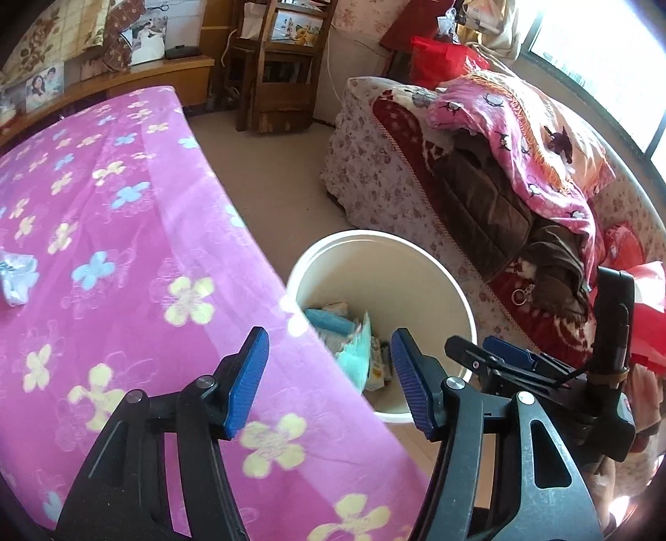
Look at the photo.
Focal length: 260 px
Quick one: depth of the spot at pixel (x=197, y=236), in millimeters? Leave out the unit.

184

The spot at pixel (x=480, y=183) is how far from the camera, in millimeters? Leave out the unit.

442

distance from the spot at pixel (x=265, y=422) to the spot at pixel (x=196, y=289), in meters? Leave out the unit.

0.097

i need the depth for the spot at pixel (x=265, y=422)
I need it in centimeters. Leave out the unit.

12.4

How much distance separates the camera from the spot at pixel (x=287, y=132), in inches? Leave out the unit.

49.7

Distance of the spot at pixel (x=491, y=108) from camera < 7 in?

no

